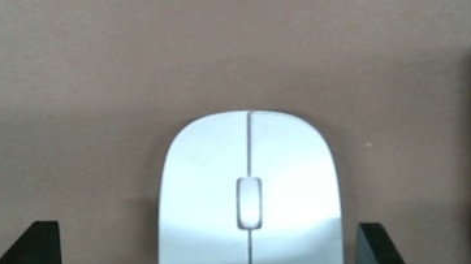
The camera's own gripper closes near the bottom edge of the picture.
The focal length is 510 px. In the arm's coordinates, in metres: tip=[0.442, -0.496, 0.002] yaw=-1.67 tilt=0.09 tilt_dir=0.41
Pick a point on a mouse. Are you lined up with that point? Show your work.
Mouse: at (250, 232)
Where the gripper would land: (209, 258)
Gap right in the picture ~ 0.014 m
Gap up in the picture ~ 0.011 m
Picture right, in the arm's axes = (cos(yaw), sin(yaw)) = (cos(-1.67), sin(-1.67)) = (-0.099, -0.995)
Picture up, in the arm's axes = (-sin(yaw), cos(yaw)) = (0.995, -0.099)
Move = gap right * picture right + gap up * picture up = 0.014 * (-0.099, -0.995) + 0.011 * (0.995, -0.099) = (0.010, -0.015) m
Goal = tip + move = (0.442, -0.496) + (0.010, -0.015) = (0.452, -0.511) m
Distance to move = sqrt(0.010**2 + (-0.015)**2) = 0.018 m
Lined up (within 0.02 m)? 0.018 < 0.02, so yes
